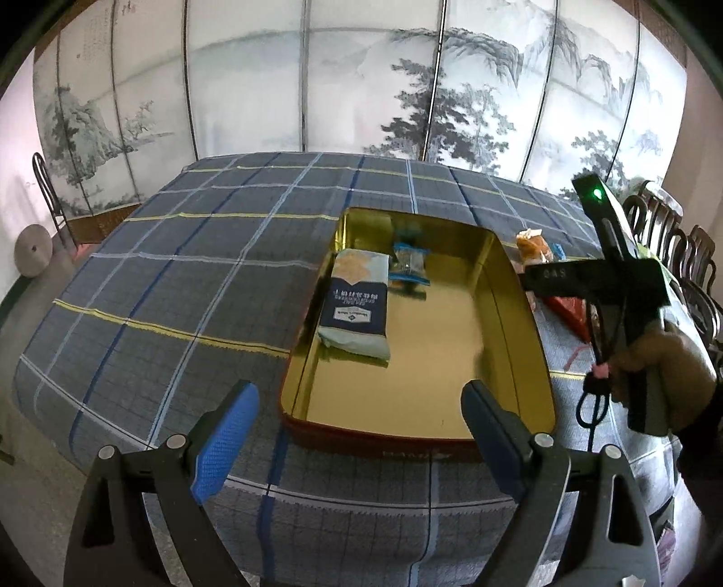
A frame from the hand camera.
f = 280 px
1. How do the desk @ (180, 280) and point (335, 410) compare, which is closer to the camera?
Going with point (335, 410).
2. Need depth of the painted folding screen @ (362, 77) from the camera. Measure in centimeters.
Depth: 76.9 cm.
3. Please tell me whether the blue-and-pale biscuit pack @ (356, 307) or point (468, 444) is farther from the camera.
I think the blue-and-pale biscuit pack @ (356, 307).
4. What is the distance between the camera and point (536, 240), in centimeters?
Maybe 32.7 cm.
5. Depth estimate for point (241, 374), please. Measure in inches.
Around 8.0 in.
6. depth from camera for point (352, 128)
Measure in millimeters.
I'd say 935 mm.
